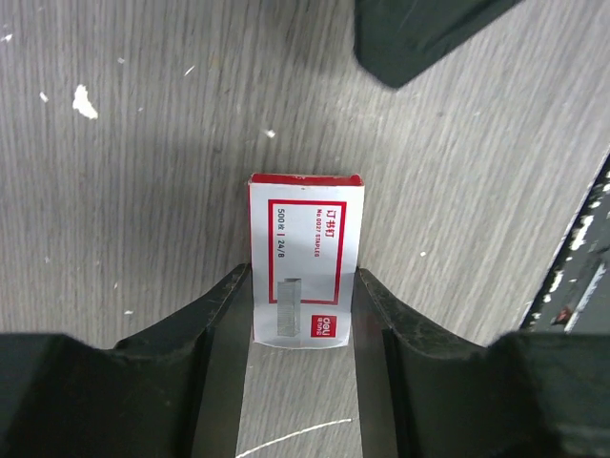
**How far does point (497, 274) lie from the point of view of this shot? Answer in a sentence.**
The picture puts point (497, 274) at a depth of 6.3 inches.

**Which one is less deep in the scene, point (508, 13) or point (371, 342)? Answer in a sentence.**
Comparing point (508, 13) and point (371, 342), the smaller distance from the camera belongs to point (371, 342).

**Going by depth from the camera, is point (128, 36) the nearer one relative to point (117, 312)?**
Yep.

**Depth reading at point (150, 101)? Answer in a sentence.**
The picture puts point (150, 101) at a depth of 4.9 inches.

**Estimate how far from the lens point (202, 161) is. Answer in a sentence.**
Measured from the camera, point (202, 161) is 5.3 inches away.

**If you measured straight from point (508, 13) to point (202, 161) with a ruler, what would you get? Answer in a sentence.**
Going straight from point (508, 13) to point (202, 161) covers 4.5 inches.

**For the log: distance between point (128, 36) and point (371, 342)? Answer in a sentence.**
The segment joining point (128, 36) and point (371, 342) has a length of 4.6 inches.

